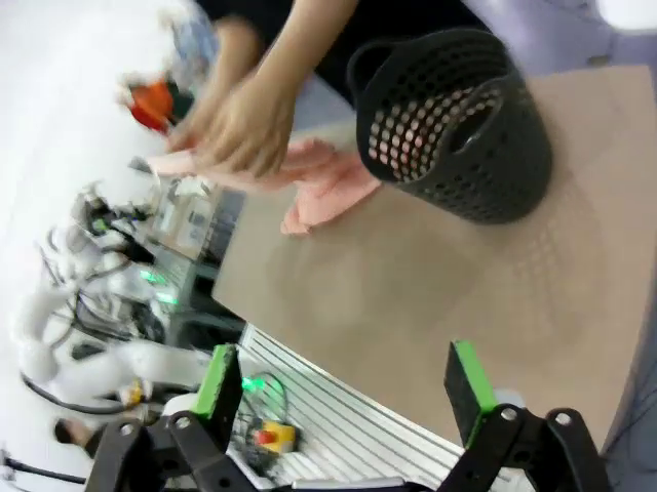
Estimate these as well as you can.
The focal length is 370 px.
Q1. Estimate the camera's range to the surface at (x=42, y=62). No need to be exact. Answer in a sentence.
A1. The camera sees the surface at (x=42, y=62) at a depth of 2.9 metres.

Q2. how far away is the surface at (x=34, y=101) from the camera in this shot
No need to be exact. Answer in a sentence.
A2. The scene depth at the surface at (x=34, y=101) is 3.0 metres.

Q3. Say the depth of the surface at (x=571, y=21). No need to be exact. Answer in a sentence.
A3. Looking through the camera, the surface at (x=571, y=21) is about 1.3 metres away.

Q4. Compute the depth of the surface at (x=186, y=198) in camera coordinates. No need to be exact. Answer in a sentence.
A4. The distance from the camera to the surface at (x=186, y=198) comes out to 2.5 metres.

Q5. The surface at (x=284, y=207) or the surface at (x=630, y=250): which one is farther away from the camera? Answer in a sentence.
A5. Out of the surface at (x=284, y=207) and the surface at (x=630, y=250), the one further from the camera is the surface at (x=284, y=207).

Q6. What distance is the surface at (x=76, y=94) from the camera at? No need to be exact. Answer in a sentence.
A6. In camera coordinates, the surface at (x=76, y=94) has a depth of 3.3 metres.

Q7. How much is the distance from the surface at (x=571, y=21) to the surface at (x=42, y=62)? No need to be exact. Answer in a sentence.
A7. A straight line from the surface at (x=571, y=21) to the surface at (x=42, y=62) would be 5.0 metres long.

